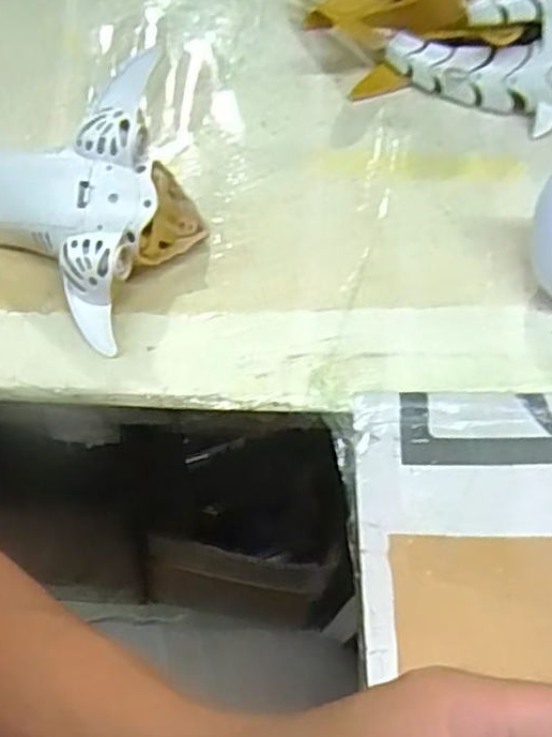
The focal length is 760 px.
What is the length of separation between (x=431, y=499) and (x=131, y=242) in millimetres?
203

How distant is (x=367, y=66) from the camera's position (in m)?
0.554

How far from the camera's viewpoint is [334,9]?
1.873 ft

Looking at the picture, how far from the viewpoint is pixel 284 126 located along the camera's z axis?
0.527 m

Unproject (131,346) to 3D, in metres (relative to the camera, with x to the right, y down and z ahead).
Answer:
(-0.080, -0.010, 0.419)

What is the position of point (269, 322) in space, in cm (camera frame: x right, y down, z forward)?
(-0.6, -2.2, 43.6)

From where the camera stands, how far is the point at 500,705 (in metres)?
0.232

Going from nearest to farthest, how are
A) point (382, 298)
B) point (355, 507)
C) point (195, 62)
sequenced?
point (355, 507)
point (382, 298)
point (195, 62)

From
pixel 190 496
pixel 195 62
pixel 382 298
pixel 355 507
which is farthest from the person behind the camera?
pixel 190 496

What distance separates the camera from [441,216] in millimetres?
490

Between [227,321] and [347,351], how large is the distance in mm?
68

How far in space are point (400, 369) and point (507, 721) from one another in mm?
224

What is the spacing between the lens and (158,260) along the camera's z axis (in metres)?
0.437

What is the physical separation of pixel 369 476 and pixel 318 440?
1.700 ft

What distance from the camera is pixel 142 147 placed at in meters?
0.406

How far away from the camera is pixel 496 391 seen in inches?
16.86

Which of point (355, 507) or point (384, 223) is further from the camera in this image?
point (384, 223)

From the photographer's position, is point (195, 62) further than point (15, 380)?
Yes

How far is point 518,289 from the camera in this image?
1.534ft

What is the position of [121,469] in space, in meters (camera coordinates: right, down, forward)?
(-0.185, 0.121, 0.885)

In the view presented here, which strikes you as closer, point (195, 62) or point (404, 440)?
point (404, 440)

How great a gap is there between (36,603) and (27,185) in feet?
0.781

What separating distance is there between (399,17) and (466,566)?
1.177 feet
